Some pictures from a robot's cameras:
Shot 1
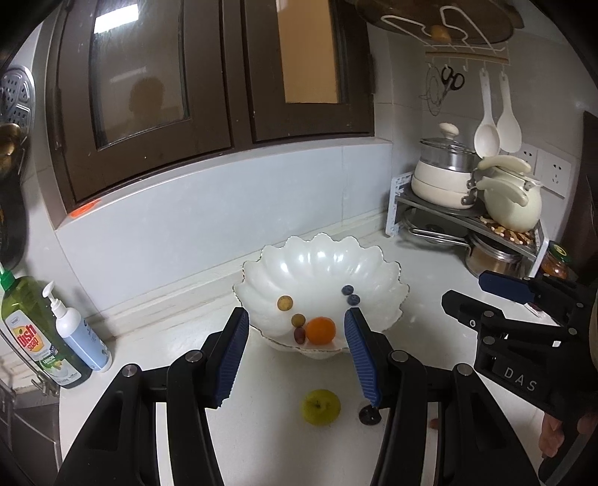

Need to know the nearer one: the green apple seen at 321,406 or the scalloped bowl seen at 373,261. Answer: The green apple
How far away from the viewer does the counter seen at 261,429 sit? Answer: Roughly 22.9 cm
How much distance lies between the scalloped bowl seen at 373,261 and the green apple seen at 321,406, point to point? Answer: Roughly 28.7 cm
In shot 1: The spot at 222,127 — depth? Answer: Roughly 37.6 cm
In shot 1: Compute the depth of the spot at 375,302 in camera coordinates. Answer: Roughly 38.0 cm
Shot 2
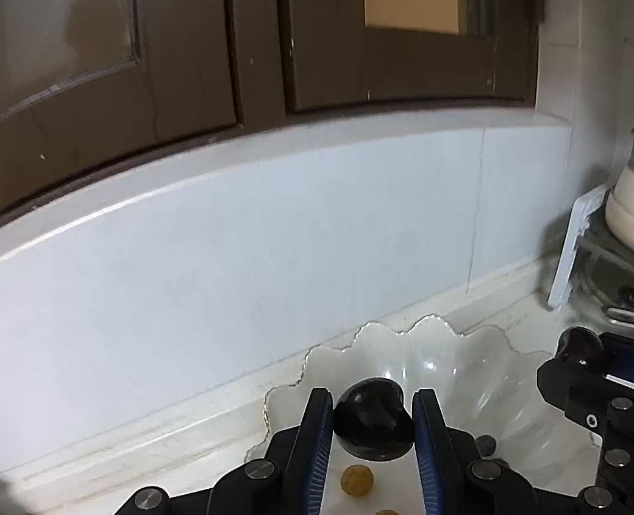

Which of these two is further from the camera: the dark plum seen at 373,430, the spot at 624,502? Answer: The dark plum seen at 373,430
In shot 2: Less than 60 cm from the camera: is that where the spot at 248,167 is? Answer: Yes
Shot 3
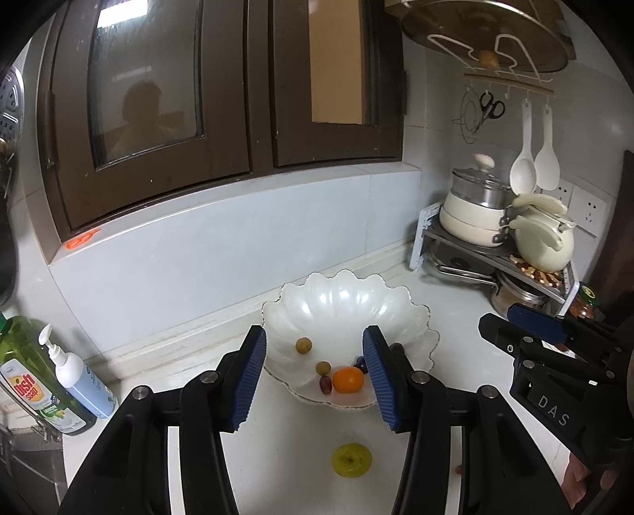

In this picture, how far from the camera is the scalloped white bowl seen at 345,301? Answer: Roughly 47.1 cm
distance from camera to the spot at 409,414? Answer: Roughly 6.4 cm
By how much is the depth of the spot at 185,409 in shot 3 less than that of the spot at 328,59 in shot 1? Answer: 35.2 cm
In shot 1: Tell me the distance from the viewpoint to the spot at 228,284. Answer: Roughly 44.4 cm
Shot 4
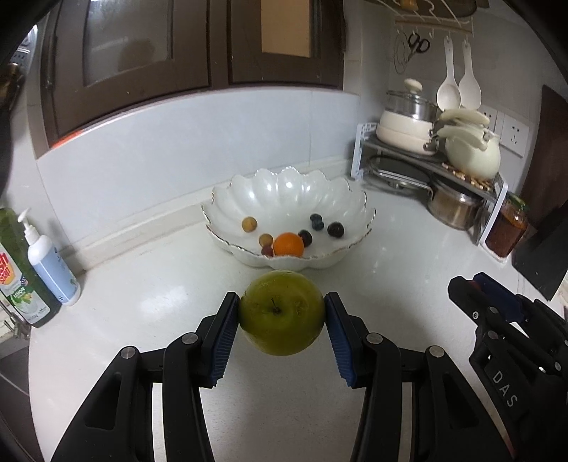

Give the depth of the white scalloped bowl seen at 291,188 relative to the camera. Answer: Roughly 46.4 cm
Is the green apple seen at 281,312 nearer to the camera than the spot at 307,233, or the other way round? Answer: The green apple seen at 281,312
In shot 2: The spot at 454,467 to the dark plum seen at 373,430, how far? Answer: Roughly 3.8 cm
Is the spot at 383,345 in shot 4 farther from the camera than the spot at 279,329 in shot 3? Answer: No
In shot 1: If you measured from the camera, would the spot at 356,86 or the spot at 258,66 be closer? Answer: The spot at 258,66
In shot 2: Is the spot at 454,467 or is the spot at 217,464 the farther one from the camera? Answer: The spot at 217,464
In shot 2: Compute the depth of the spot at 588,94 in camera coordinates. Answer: Roughly 37.8 cm
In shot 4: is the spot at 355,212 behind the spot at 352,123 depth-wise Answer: No
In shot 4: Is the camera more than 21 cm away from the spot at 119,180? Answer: Yes
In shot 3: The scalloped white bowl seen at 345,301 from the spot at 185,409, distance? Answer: Roughly 42.5 cm
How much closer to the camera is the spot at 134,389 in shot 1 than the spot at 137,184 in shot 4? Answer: 27.4 cm
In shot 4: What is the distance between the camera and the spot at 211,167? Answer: Roughly 40.2 cm
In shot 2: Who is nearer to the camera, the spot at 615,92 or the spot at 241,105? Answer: The spot at 241,105
